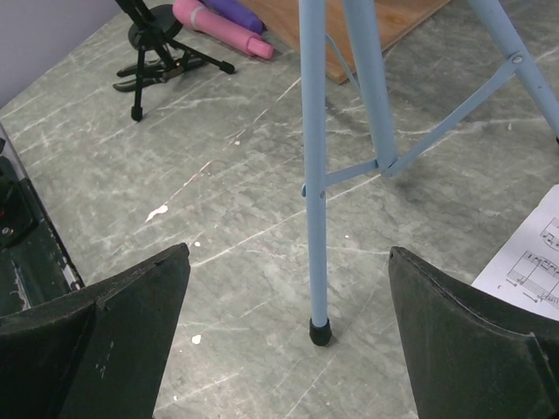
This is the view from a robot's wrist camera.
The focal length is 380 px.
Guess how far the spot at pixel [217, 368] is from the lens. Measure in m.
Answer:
0.362
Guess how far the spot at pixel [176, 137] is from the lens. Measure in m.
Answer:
0.541
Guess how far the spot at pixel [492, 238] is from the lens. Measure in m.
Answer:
0.330
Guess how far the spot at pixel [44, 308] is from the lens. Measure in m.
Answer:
0.090
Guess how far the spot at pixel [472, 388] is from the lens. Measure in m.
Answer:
0.075
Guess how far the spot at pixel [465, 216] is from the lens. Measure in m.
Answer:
0.347
